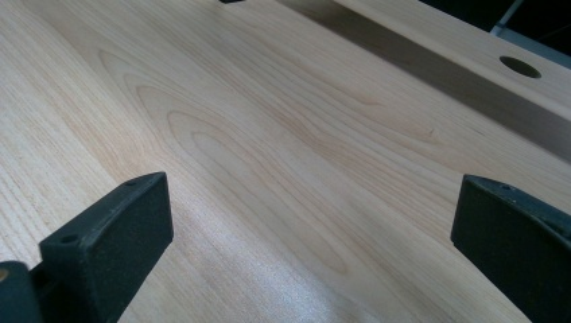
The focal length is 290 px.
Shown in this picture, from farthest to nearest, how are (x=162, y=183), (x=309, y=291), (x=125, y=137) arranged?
(x=125, y=137) > (x=309, y=291) > (x=162, y=183)

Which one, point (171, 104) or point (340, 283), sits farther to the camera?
point (171, 104)

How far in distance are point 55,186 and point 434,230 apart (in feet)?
0.843

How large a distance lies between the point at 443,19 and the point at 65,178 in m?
0.664

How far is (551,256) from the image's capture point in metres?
0.066

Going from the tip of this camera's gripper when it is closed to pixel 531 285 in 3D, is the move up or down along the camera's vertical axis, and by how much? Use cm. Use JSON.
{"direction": "down", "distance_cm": 2.2}

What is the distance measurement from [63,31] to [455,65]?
19.38 inches

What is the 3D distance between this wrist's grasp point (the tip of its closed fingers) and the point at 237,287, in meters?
0.086

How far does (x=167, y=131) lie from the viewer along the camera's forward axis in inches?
8.96

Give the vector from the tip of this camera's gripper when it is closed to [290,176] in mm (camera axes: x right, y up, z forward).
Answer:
(-5, -3, 110)

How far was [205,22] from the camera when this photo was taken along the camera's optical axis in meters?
0.361

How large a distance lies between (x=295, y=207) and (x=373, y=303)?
0.249ft

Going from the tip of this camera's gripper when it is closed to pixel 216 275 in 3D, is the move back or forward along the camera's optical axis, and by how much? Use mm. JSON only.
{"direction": "forward", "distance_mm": 51}

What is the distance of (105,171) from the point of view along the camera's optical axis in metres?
0.193

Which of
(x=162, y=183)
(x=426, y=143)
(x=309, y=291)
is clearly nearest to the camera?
(x=162, y=183)

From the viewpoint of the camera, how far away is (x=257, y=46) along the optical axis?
34.7 centimetres

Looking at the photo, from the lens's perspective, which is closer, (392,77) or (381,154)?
(381,154)

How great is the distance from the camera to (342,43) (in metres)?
0.401

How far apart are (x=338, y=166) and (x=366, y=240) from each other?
6.6 cm

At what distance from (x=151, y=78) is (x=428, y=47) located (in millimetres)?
408

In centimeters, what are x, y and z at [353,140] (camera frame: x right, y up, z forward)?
(6.3, 2.0, 26.6)

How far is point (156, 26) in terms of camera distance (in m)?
0.330

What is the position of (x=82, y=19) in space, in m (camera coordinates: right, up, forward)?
(-0.214, 0.152, 0.308)

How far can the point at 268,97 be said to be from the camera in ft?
0.932

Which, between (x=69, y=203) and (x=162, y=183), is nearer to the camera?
(x=162, y=183)

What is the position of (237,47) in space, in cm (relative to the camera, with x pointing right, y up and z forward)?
(-5.4, 13.3, 33.6)

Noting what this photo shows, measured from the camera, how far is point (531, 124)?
35.4 centimetres
